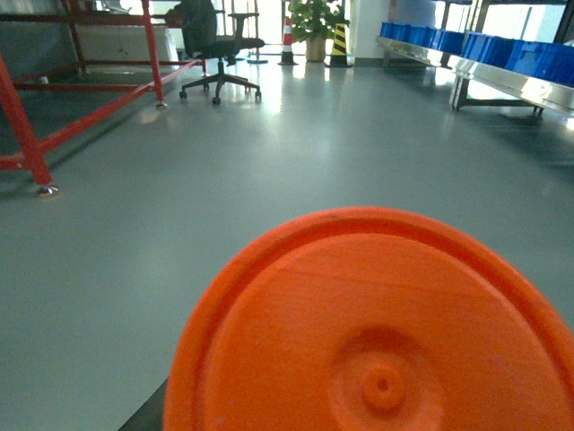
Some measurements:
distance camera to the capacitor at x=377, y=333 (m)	0.076
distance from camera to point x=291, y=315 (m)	0.078
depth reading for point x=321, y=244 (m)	0.084
